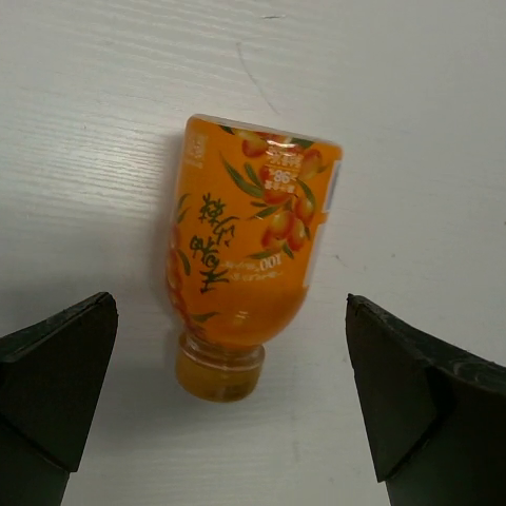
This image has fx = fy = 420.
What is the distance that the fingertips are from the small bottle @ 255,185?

The gap is 4.3cm.

